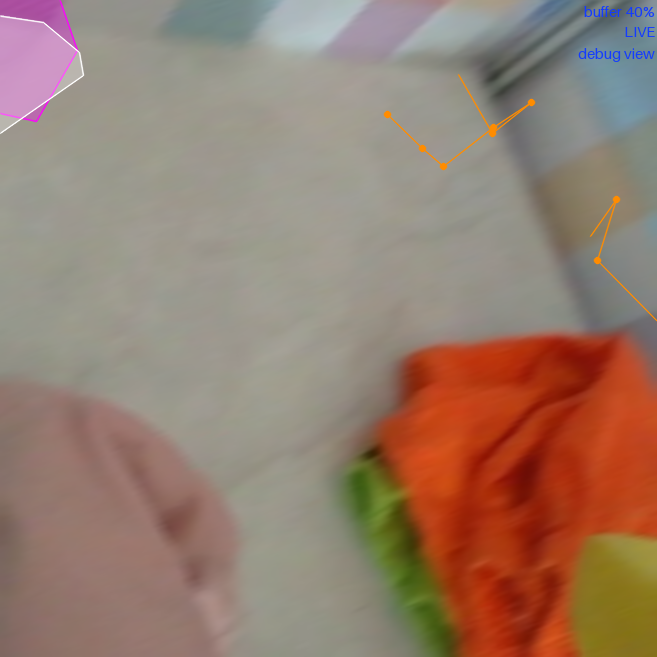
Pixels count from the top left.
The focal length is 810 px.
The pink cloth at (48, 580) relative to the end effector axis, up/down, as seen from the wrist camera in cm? down by 21.3 cm
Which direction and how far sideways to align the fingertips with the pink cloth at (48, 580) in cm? left by 8.8 cm
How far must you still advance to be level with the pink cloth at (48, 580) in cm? around 20.0 cm
